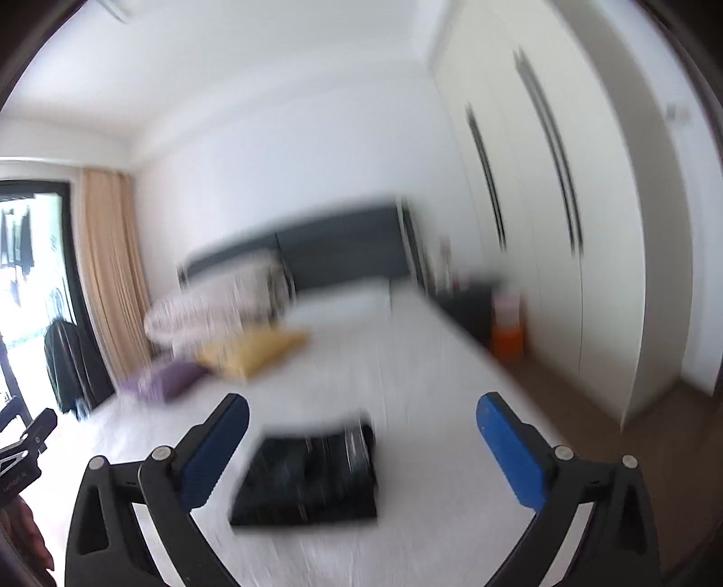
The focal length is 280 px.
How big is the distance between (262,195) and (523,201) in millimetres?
2173

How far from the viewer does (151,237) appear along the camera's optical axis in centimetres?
239.3

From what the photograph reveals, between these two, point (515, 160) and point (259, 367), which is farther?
point (515, 160)

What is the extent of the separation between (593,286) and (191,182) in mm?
3412

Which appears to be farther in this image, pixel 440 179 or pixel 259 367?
pixel 440 179

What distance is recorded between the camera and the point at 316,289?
2.287m

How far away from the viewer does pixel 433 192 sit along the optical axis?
2303mm

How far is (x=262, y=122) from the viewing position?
2.111 metres

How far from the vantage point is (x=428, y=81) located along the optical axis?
6.492 feet

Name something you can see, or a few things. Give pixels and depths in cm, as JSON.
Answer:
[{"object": "black pants", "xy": [312, 479], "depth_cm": 37.2}, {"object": "nightstand", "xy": [470, 307], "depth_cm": 201.8}, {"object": "white bed", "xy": [407, 361], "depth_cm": 91.0}]

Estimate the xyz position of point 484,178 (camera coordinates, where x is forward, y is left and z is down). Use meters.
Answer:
(1.937, -1.017, -1.119)

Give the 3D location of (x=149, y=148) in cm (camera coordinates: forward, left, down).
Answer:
(210.7, 249.4, -195.5)

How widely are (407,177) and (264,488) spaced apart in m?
2.497

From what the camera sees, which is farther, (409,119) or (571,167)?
(409,119)

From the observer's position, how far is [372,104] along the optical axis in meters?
2.067

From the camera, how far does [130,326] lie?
214.2cm

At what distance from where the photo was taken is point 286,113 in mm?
2089

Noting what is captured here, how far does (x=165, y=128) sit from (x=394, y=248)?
118.01 inches
